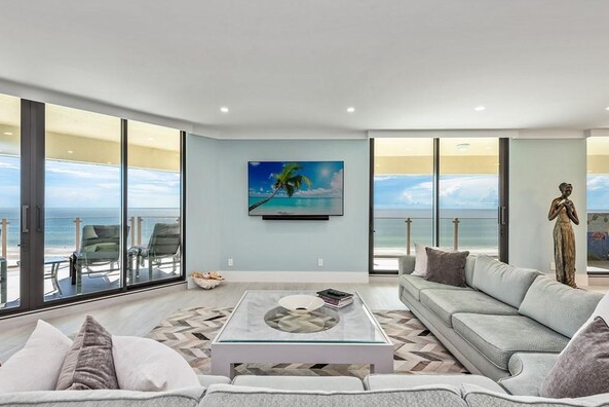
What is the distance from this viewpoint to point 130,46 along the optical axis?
2.22 metres

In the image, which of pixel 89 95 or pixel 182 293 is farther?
pixel 182 293

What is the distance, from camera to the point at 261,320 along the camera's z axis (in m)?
2.23

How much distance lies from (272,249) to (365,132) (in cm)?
242

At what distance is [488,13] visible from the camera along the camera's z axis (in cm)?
190

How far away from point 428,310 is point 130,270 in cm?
376

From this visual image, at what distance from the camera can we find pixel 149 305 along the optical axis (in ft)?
12.0

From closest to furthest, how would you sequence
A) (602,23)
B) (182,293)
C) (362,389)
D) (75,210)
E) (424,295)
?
1. (362,389)
2. (602,23)
3. (424,295)
4. (75,210)
5. (182,293)

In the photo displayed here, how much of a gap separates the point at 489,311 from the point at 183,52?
126 inches

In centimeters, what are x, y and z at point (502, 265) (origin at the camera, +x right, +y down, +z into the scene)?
(189, 60, 285)

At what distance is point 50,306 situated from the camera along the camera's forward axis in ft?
10.6

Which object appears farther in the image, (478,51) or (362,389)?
(478,51)

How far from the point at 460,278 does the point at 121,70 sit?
388 cm

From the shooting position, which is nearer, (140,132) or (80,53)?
(80,53)

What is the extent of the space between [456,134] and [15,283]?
6065 mm

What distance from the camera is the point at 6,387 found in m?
0.85

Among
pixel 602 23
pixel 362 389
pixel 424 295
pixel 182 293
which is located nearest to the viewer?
pixel 362 389

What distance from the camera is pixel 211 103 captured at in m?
3.48

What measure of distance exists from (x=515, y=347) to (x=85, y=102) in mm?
4600

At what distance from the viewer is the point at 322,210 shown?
15.8 feet

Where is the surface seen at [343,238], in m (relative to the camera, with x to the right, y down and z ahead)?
(0.64, 0.59, 4.86)

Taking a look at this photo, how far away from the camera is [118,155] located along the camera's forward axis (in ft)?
12.7

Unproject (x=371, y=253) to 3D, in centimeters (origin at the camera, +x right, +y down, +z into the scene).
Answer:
(111, 83, 492)
